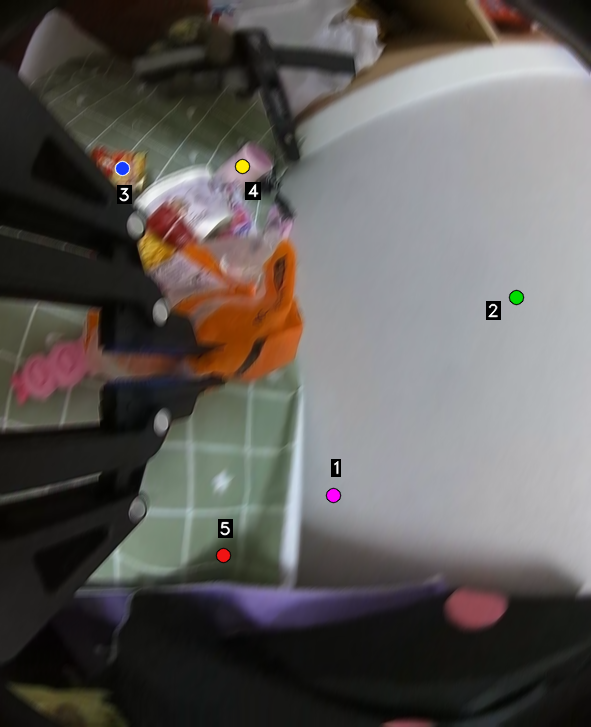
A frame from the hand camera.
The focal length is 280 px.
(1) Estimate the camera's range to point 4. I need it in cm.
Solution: about 28.1 centimetres
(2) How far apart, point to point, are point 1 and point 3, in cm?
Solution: about 35.3 centimetres
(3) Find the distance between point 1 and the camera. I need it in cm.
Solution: about 19.3 centimetres
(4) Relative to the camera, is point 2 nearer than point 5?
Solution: yes
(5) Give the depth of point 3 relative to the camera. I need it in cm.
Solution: about 19.3 centimetres
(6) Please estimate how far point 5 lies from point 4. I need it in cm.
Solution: about 39.8 centimetres
